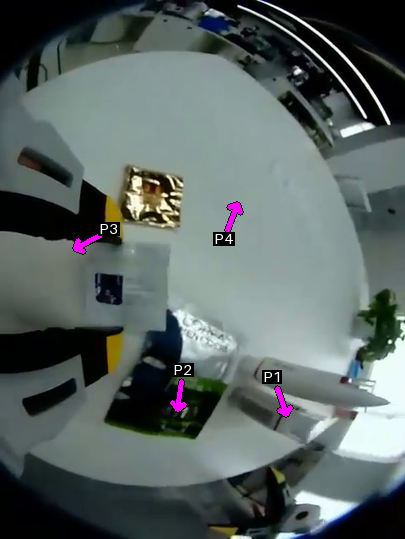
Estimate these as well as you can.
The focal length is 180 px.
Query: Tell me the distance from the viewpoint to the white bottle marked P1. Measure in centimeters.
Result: 12.5 centimeters
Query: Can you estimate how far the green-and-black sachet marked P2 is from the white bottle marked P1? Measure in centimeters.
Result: 11.6 centimeters
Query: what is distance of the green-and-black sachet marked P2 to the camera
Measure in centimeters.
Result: 15.1 centimeters
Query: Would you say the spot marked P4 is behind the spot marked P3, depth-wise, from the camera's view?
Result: yes
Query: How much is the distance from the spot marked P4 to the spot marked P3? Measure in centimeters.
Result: 19.2 centimeters
